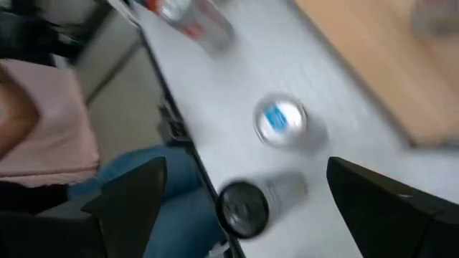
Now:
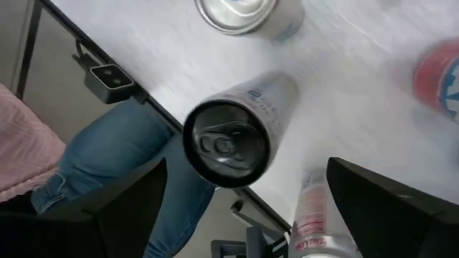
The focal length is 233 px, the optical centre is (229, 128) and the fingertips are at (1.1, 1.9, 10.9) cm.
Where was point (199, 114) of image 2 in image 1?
[232, 186]
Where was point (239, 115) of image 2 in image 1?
[256, 194]
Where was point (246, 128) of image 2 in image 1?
[257, 203]
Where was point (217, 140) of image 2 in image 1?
[238, 206]
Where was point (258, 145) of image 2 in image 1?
[261, 215]
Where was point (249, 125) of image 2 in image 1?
[260, 202]
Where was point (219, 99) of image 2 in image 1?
[248, 181]
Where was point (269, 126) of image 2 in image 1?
[271, 206]
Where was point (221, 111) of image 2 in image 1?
[246, 189]
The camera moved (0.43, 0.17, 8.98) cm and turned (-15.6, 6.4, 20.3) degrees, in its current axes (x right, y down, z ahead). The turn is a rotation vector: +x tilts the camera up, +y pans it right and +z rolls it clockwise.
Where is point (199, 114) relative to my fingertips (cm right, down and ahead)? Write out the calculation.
Match in image 1: (232, 186)
Lens distortion: small
Corrected for the turn = (232, 186) rotated by (15.6, -6.4, -20.3) degrees = (215, 123)
Parallax in x = 215 − 199 = 16 px
Pixels from centre = 215 − 229 = -14 px
Depth = (focal length × move right − pixels from centre × move ahead) / parallax = (233 × 0.43 − (-14) × 8.98) / 16 = (100.19 − (-125.72)) / 16 = 225.91 / 16 = 14.1 cm
Right of the camera = (x − centre x) × depth / focal length = (199 − 229) × 14.1 / 233 = -1.8 cm
Down from the camera = (y − centre y) × depth / focal length = (114 − 128) × 14.1 / 233 = -0.8 cm
Offset = (right, down, depth) − fingertips = (-1.8, -0.8, 14.1) − (1.1, 1.9, 10.9) = (-2.9, -2.7, 3.2) cm
Is that point where the fingertips would close? no
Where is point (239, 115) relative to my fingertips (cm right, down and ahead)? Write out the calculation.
Match in image 1: (256, 194)
Lens distortion: small
Corrected for the turn = (256, 194) rotated by (15.6, -6.4, -20.3) degrees = (239, 121)
Parallax in y = 121 − 115 = 6 px, too small to triangulate
Depth by eye ≈ 12.5 cm
Right of the camera = (x − centre x) × depth / focal length = (239 − 229) × 12.5 / 233 = 0.5 cm
Down from the camera = (y − centre y) × depth / focal length = (115 − 128) × 12.5 / 233 = -0.7 cm
Offset = (right, down, depth) − fingertips = (0.5, -0.7, 12.5) − (1.1, 1.9, 10.9) = (-0.6, -2.6, 1.6) cm
Is that point where the fingertips would close? no
